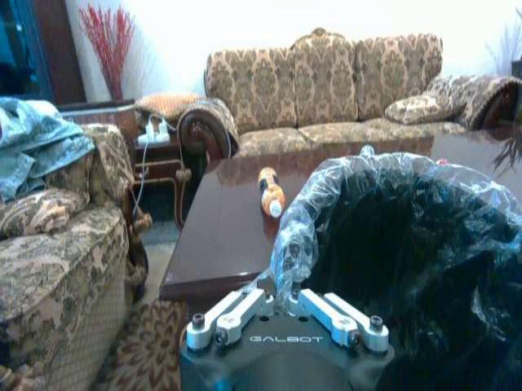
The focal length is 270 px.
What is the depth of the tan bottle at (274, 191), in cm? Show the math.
Real size: about 5.9 cm
Edges: (261, 194), (282, 190)
Apparent size = sqrt((282 - 261)^2 + (194 - 190)^2) = 21 px
Depth = focal length * real size / apparent size = 270 * 5.9 / 21 = 75.9 cm
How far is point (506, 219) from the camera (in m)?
0.215
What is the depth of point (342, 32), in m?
2.475
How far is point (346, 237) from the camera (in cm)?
24.8
